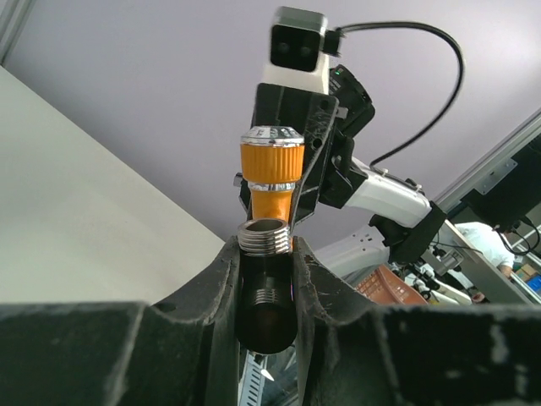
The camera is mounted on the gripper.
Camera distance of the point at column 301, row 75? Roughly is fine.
29 cm
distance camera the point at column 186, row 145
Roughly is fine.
82 cm
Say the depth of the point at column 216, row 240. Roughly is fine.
82 cm
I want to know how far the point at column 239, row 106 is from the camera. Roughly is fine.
78 cm
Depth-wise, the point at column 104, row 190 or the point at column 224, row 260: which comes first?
the point at column 224, row 260
